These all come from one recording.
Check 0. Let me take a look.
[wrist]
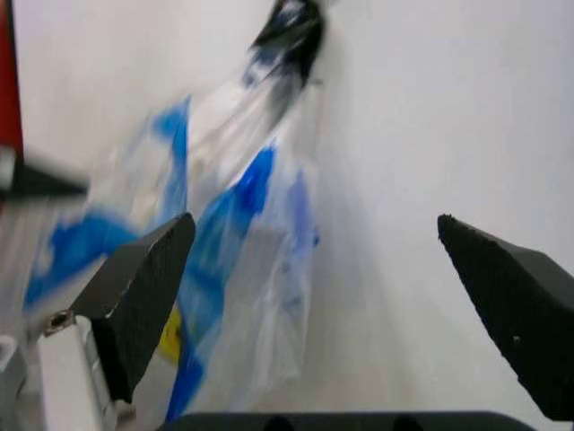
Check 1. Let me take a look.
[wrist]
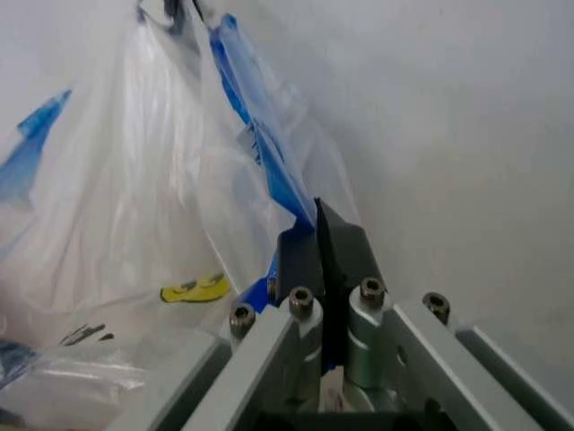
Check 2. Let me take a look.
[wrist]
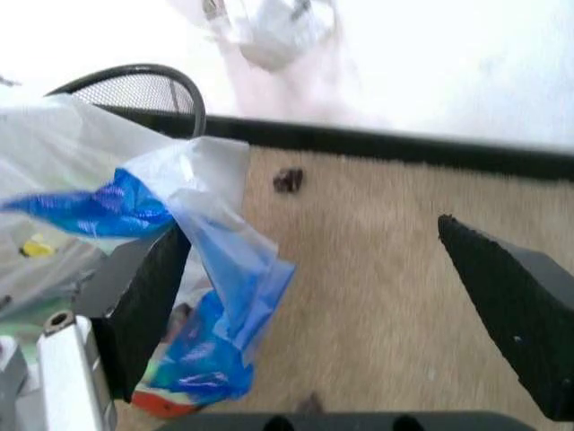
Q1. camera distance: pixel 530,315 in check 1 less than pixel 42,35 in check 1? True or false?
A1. true

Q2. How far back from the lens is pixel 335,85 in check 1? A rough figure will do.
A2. 33 centimeters

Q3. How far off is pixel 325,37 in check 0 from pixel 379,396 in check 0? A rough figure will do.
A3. 31 centimeters

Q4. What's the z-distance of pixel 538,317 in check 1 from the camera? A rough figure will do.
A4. 36 centimeters

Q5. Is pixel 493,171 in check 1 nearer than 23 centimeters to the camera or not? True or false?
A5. false

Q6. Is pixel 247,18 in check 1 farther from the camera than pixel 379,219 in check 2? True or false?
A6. false

